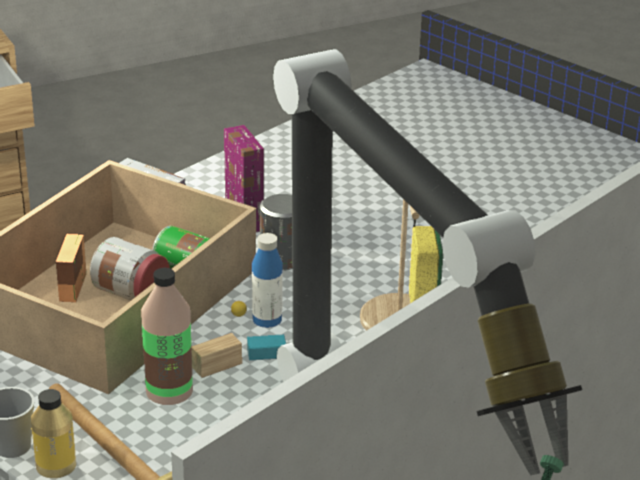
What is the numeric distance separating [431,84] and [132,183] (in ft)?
2.71

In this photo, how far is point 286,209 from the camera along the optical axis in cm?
242.8

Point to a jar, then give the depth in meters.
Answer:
(124, 268), 2.330 meters

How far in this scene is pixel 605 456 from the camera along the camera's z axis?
2.59 m

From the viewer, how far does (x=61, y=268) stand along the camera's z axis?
2.34m

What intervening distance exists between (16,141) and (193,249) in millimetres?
1496

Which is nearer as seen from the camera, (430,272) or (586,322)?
(430,272)

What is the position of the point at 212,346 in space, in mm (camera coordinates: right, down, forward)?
(-161, 160, 2217)

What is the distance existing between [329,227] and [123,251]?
50.8 centimetres

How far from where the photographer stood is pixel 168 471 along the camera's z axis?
2.04 m

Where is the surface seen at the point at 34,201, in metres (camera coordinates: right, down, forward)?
(-0.833, -0.112, 4.314)

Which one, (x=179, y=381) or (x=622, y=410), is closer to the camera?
(x=179, y=381)

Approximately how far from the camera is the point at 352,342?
6.138 feet

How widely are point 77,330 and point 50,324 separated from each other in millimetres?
52

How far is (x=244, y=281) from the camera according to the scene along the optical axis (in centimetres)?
244.3

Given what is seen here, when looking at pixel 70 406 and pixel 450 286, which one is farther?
pixel 70 406

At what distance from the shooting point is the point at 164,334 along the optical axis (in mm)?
2094

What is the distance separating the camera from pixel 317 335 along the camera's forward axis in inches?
79.89

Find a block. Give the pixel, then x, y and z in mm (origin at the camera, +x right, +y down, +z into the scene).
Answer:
(264,346), at (-84, 162, 2248)
